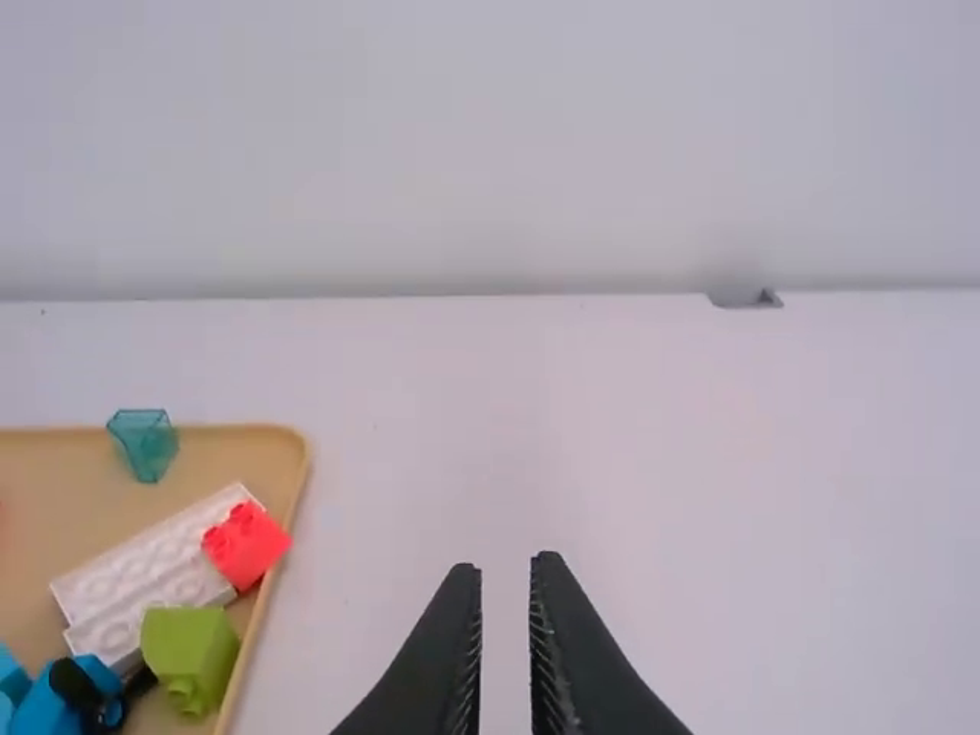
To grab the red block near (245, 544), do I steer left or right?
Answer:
Easy: left.
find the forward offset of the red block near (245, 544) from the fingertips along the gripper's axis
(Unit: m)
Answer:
The red block near (245, 544): 0.154 m.
